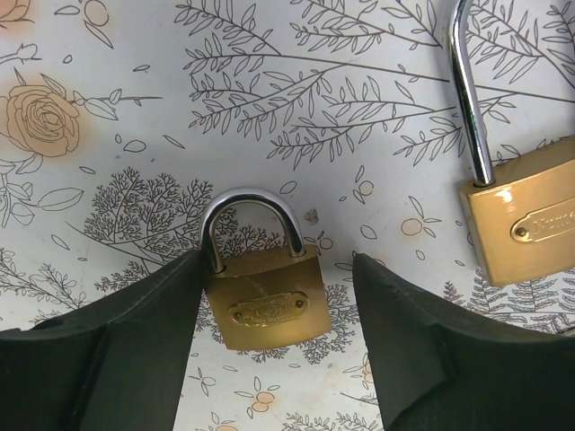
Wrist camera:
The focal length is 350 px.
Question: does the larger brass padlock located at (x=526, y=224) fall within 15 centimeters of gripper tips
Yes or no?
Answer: yes

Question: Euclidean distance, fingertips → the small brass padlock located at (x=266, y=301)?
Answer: about 18 millimeters

